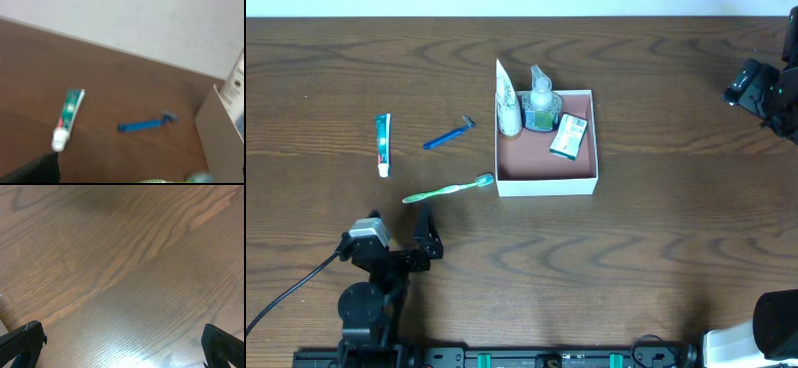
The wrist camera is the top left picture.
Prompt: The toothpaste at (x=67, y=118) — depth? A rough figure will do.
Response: approx. 31 cm

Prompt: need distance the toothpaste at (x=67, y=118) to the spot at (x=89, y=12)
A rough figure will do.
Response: approx. 37 cm

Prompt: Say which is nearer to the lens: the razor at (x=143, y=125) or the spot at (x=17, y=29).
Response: the razor at (x=143, y=125)

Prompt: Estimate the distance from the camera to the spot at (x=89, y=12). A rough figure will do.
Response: approx. 56 cm

